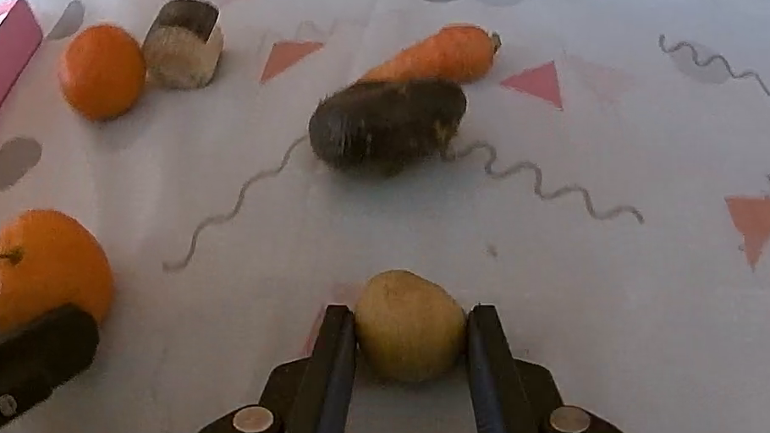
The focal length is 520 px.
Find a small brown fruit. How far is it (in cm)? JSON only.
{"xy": [409, 322], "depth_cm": 10.9}
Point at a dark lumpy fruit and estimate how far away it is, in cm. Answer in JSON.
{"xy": [385, 128], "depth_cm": 14.5}
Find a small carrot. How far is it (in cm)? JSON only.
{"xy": [460, 55], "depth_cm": 18.8}
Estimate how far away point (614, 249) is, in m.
0.141
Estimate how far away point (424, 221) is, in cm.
15.2
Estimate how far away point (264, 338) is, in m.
0.129
